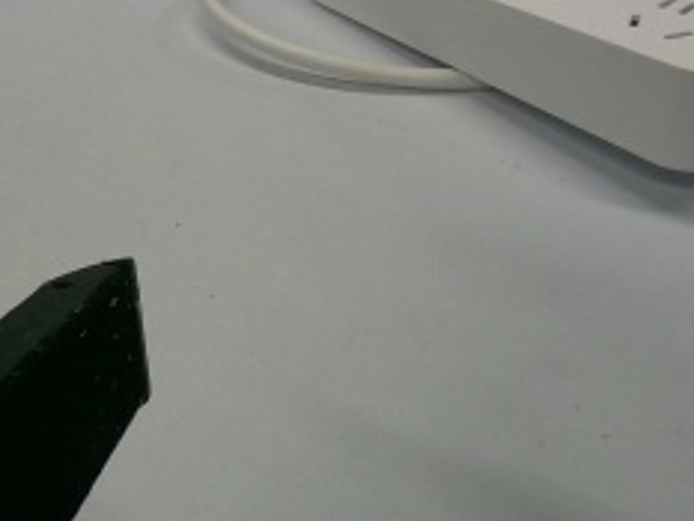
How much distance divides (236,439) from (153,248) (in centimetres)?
7.1

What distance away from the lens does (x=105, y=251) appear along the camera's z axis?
197mm

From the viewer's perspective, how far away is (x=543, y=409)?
0.15 metres

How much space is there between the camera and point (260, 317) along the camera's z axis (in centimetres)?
17.4

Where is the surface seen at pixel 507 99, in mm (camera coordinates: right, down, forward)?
(57, -57, 226)

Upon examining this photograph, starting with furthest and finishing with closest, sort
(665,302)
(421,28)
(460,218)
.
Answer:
1. (421,28)
2. (460,218)
3. (665,302)

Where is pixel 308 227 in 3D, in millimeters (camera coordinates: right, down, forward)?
(-11, -10, 194)

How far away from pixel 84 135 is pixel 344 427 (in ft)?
0.51

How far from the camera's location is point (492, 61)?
0.690ft

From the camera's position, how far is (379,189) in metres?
0.20

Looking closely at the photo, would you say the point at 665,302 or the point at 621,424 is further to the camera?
the point at 665,302

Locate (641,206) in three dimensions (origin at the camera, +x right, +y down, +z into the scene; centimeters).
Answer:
(8.6, -1.6, 18.5)

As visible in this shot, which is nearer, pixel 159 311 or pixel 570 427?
pixel 570 427

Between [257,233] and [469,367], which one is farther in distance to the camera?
[257,233]

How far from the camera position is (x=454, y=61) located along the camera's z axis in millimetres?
227

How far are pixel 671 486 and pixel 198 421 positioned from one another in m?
0.10

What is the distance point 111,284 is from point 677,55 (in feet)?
0.49

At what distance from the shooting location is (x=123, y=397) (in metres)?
0.09

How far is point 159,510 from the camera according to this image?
0.14m

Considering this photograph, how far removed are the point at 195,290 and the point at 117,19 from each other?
178 millimetres

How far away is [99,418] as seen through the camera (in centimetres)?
8.3

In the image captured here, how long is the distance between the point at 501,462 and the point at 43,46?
0.26 meters

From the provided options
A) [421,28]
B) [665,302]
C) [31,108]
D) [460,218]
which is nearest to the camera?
[665,302]
